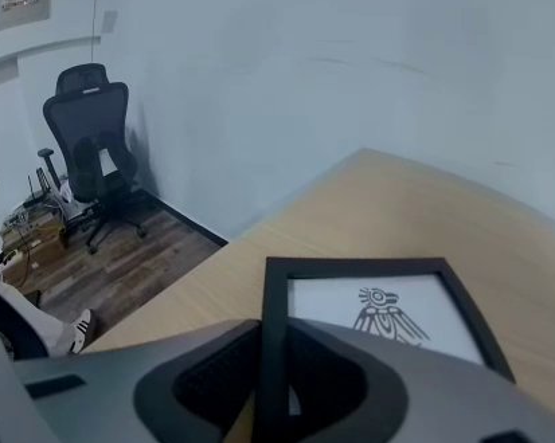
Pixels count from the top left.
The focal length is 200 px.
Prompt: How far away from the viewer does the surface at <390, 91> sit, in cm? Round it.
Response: 38 centimeters

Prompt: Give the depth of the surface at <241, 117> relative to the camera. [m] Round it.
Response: 0.65 meters

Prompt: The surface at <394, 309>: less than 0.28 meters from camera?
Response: Yep

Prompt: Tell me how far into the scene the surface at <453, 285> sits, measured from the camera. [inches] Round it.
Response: 5 inches

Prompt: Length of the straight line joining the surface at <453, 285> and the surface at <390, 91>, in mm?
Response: 434 millimeters

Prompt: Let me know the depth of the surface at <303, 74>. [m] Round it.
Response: 0.47 meters

